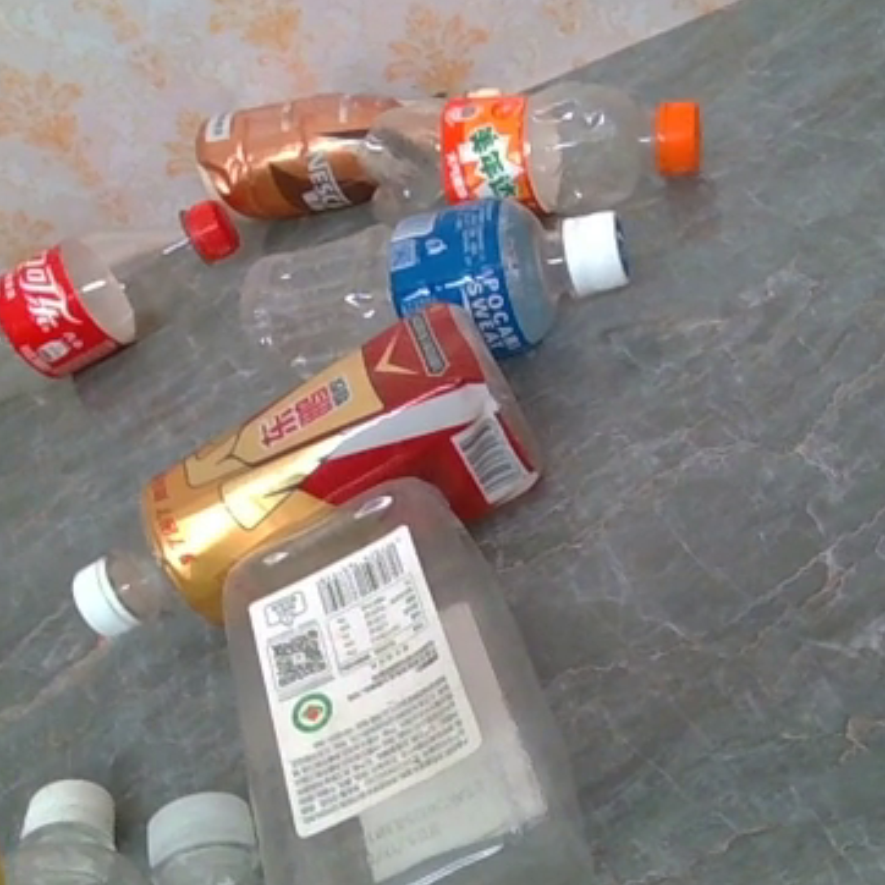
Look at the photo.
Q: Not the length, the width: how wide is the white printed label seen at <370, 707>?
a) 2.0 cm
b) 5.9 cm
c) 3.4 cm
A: b
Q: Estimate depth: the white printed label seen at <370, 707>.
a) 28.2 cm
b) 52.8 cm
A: a
